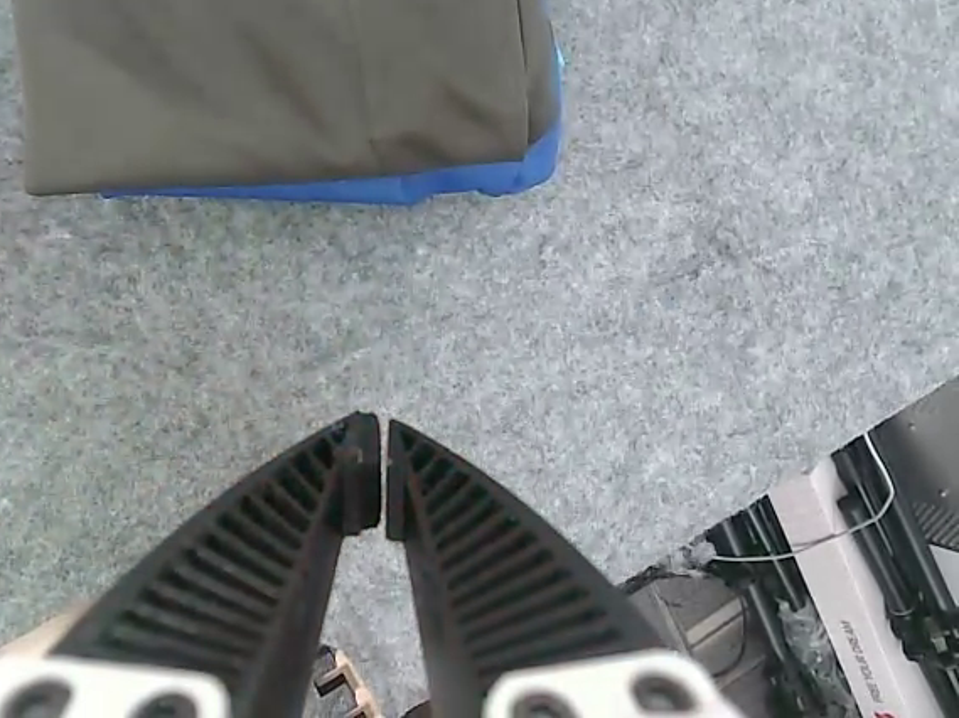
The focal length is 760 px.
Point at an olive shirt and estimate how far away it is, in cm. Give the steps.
Pixel: (270, 36)
Edge pixels: (21, 56), (560, 56)
Size in the image = 560 − 21 = 539 px
True size ≈ 15.0 cm
Depth = focal length × true size / size in the image = 760 × 15.0 / 539 = 21.2 cm
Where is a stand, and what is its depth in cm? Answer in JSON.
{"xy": [858, 535], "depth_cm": 96.5}
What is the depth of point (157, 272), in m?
0.257
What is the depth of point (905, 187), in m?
0.333
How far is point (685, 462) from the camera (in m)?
0.311
